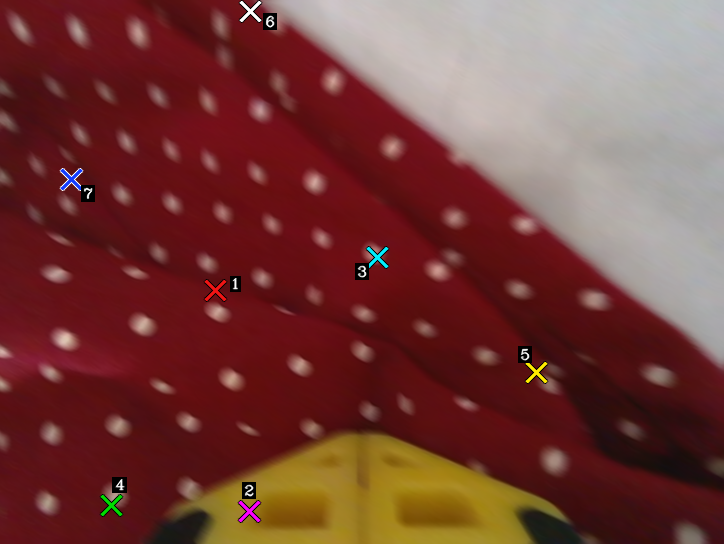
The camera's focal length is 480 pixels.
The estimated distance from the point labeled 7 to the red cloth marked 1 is 5.3cm.
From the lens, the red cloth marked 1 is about 11.8cm away.
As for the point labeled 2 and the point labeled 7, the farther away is the point labeled 7.
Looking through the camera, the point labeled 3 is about 10.9cm away.
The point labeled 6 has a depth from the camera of 10.7cm.
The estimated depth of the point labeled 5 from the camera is 9.7cm.
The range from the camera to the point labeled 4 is 10.9cm.
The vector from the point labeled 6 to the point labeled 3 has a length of 6.2cm.
